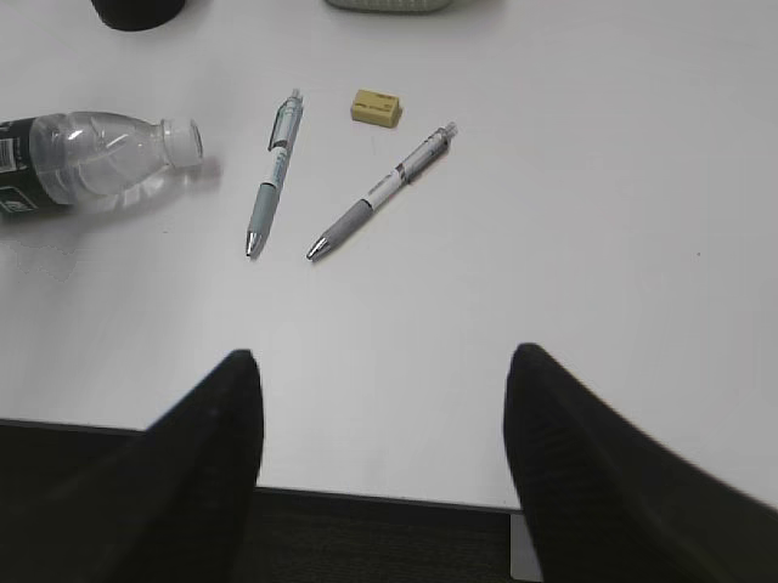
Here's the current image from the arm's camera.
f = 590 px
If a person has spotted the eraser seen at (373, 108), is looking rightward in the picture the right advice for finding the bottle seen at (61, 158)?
no
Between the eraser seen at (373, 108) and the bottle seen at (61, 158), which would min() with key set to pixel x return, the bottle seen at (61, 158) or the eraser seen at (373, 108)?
the bottle
